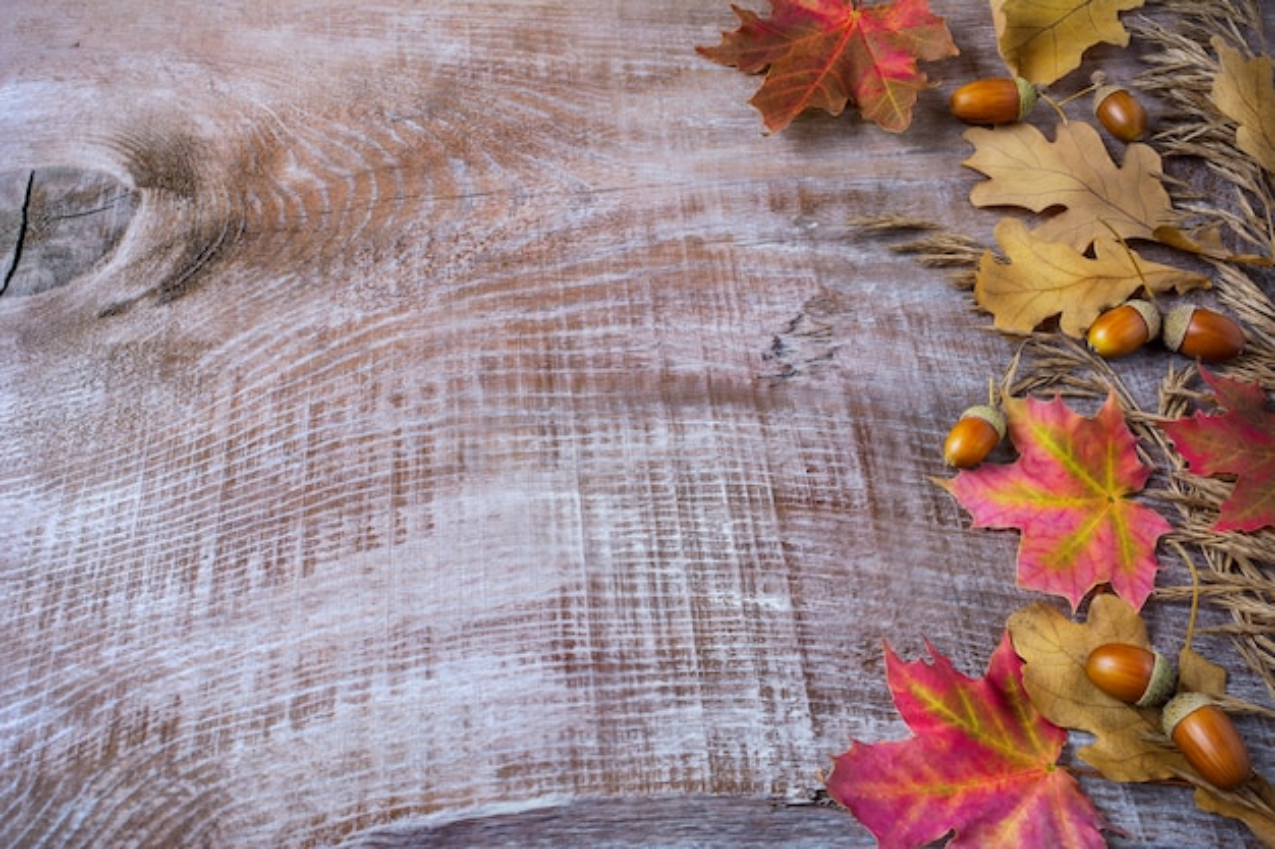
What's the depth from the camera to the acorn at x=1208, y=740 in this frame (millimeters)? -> 465 millimeters
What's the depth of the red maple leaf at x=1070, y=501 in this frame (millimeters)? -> 509 millimeters
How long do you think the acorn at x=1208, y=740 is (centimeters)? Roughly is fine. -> 3 centimeters
